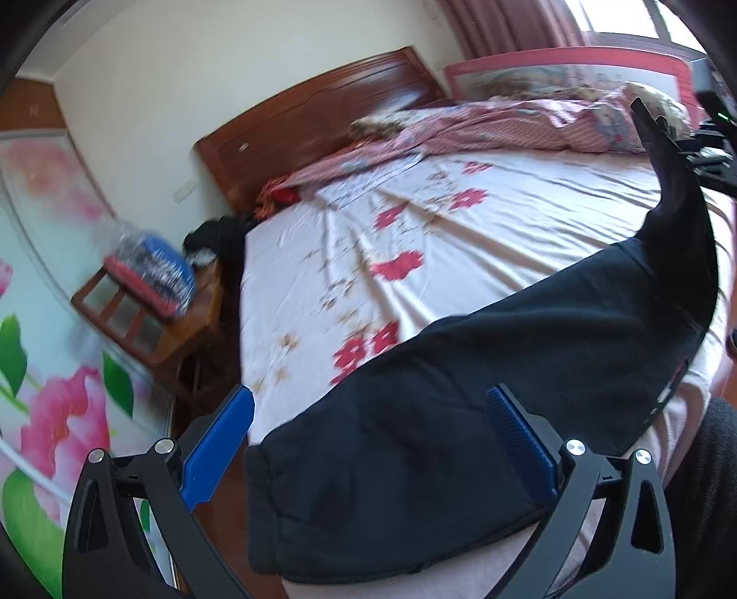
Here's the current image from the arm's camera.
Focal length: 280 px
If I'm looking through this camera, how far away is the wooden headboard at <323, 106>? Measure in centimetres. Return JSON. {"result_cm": 153.2}
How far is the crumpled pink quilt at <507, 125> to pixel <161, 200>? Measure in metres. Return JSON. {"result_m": 2.032}
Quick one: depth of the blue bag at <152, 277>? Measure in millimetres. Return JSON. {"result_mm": 921}
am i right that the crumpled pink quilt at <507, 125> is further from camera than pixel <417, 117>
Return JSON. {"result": false}
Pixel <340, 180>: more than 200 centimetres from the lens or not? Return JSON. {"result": false}
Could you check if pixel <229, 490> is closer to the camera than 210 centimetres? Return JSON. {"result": true}
